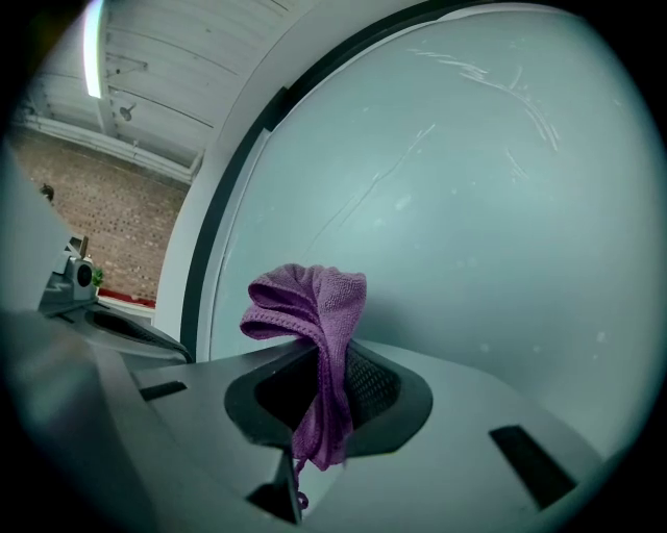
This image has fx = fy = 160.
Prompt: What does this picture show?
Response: A wide-angle view from a gripper holding a purple cloth in front of a pale, scuffed surface, with a brick wall and a white ceiling in the background.

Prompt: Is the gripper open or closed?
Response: The gripper is closed on a piece of fabric.

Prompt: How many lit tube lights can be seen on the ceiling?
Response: One

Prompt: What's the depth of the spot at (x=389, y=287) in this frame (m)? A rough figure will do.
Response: 0.11 meters

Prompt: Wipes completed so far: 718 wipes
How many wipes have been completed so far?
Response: 718 wipes

